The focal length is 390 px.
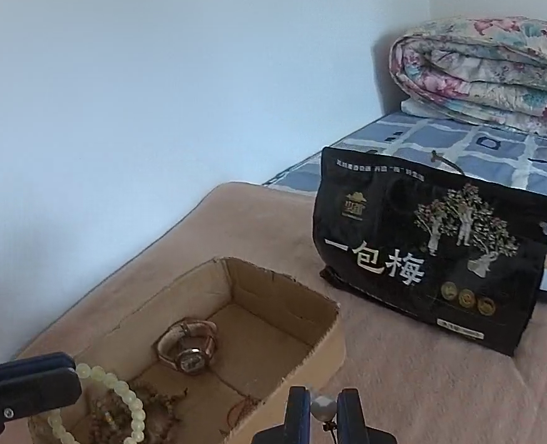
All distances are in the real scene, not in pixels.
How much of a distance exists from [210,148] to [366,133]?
0.476m

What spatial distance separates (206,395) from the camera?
315mm

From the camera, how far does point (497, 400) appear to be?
9.87 inches

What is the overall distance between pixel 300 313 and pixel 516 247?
0.663ft

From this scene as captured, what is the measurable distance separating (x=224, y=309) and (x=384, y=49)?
0.976 metres

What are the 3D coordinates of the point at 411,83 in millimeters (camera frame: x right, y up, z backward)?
(369, 405, -988)

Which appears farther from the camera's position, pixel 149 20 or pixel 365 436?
pixel 149 20

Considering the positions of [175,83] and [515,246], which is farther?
[175,83]

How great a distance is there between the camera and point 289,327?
14.21 inches

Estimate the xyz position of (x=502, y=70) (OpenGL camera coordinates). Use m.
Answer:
(0.578, 0.435, -0.835)

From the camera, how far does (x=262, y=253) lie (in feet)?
1.670

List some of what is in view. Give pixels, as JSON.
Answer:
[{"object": "thin brown cord", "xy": [331, 428]}]

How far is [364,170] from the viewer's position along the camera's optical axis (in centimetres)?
36.4

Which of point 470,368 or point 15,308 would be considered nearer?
point 470,368

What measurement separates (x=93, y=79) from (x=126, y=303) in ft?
1.027

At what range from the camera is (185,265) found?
51.7cm

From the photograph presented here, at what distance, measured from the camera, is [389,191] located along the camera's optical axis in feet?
1.146

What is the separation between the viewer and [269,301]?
14.73 inches
